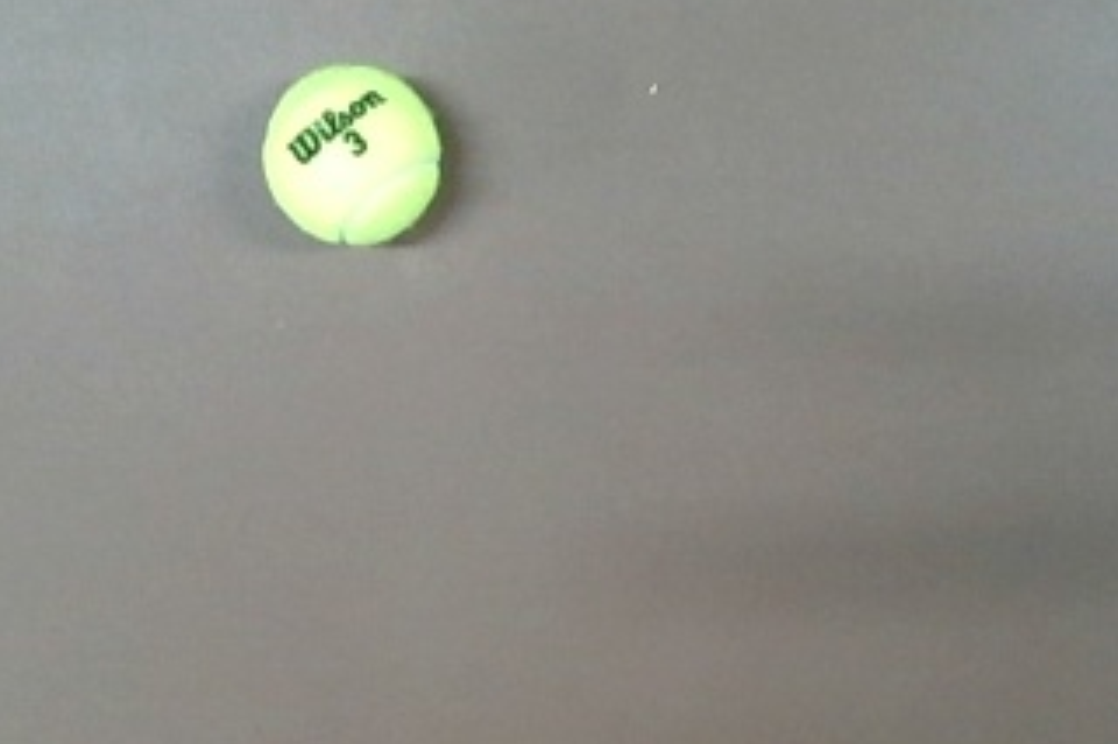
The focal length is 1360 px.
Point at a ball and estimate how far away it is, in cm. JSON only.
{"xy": [354, 148], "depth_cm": 51.0}
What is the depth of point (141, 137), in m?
0.567
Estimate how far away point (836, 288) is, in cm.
57.1
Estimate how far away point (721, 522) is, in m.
0.599
